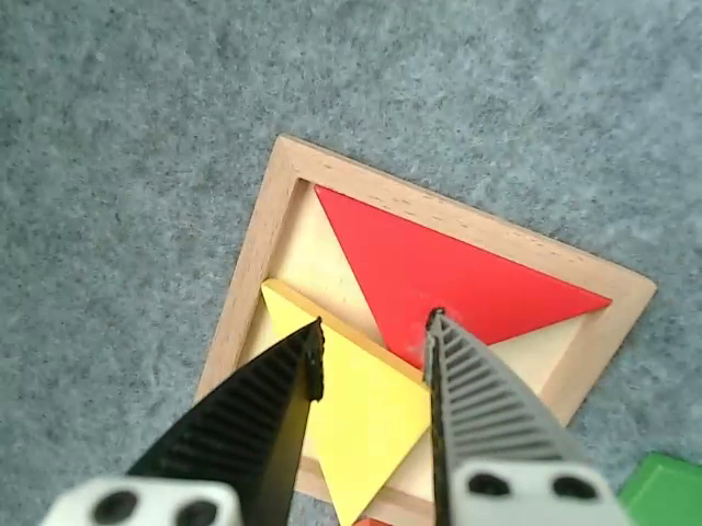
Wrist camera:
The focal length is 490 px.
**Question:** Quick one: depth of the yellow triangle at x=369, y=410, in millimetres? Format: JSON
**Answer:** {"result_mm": 161}

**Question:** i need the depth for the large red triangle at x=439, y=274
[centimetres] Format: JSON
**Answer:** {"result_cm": 15.1}

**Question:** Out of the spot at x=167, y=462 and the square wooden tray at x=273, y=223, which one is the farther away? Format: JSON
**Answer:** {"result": "square wooden tray at x=273, y=223"}

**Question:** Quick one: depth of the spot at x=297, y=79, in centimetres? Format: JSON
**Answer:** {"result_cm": 14.5}

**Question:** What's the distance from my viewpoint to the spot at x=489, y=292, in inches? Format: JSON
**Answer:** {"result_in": 6.0}

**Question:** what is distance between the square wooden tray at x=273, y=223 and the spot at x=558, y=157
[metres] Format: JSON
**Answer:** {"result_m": 0.087}

